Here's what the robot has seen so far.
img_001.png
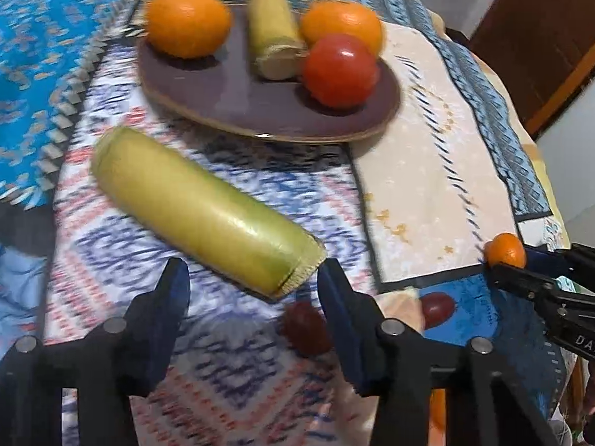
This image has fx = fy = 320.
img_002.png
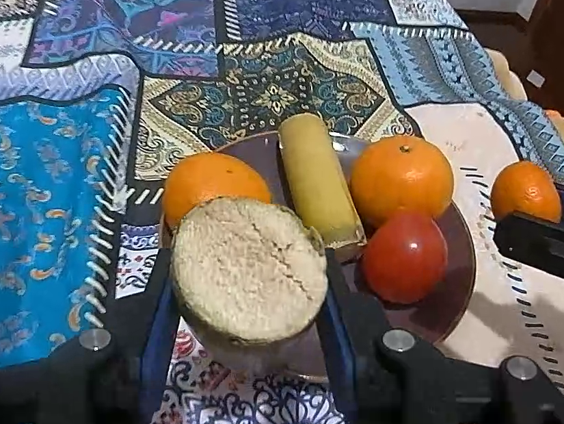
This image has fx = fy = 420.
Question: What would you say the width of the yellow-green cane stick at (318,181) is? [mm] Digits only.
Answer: 37

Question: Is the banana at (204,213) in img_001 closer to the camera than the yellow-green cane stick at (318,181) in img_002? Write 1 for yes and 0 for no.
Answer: 1

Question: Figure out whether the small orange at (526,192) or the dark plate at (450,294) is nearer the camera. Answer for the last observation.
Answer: small orange

